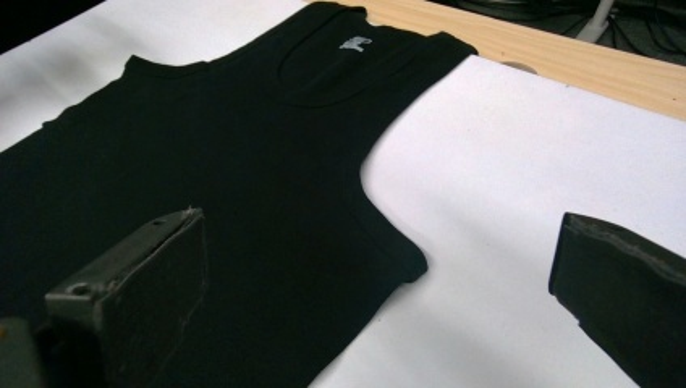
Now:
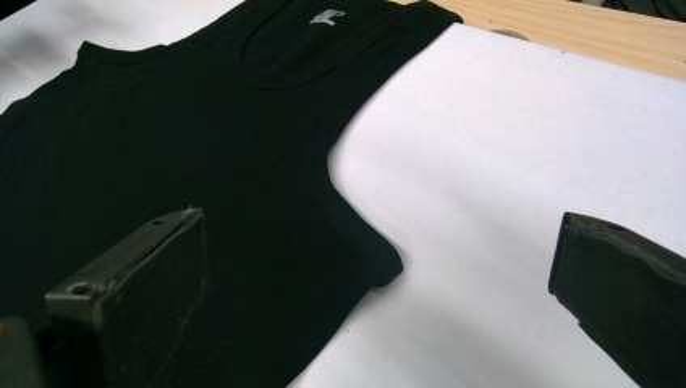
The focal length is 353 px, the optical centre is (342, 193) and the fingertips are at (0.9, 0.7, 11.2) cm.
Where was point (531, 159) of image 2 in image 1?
[537, 179]
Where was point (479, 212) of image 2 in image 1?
[492, 225]
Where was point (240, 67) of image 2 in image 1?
[277, 85]
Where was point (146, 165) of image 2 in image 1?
[192, 171]
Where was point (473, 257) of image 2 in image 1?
[485, 265]
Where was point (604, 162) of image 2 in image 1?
[601, 184]
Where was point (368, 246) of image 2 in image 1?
[397, 248]
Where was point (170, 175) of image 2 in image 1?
[213, 181]
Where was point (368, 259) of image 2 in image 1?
[397, 259]
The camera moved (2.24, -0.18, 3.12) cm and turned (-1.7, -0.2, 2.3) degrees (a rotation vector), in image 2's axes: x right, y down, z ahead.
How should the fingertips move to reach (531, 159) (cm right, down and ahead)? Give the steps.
In image 1: (537, 179)
Lens distortion: small
With the camera's turn undone = (537, 179) rotated by (1.7, 0.2, -2.3) degrees = (538, 161)
Shift in x = 538 − 531 = 7 px, too small to triangulate
Estimated depth ≈ 20.6 cm
Right of the camera = (x − centre x) × depth / focal length = (531 − 342) × 20.6 / 353 = 11.0 cm
Down from the camera = (y − centre y) × depth / focal length = (159 − 193) × 20.6 / 353 = -2.0 cm
From the fingertips = (right, down, depth) − fingertips = (11.0, -2.0, 20.6) − (0.9, 0.7, 11.2) = (10.1, -2.7, 9.4) cm
If I closed now, would that point be between the fingertips? no
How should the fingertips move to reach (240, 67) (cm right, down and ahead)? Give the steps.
In image 1: (277, 85)
Lens distortion: small
With the camera's turn undone = (277, 85) rotated by (1.7, 0.2, -2.3) degrees = (273, 76)
Shift in x = 273 − 240 = 33 px
Pixels from centre = 273 − 342 = -69 px
Depth = (focal length × move right − pixels from centre × move ahead) / shift = (353 × 2.24 − (-69) × 3.12) / 33 = (790.72 − (-215.28)) / 33 = 1006 / 33 = 30.5 cm
Right of the camera ≈ -8.9 cm
Down from the camera ≈ -11.1 cm
From the fingertips = (right, down, depth) − fingertips = (-8.9, -11.1, 30.5) − (0.9, 0.7, 11.2) = (-9.8, -11.8, 19.3) cm
If I closed now, would that point be between the fingertips? no
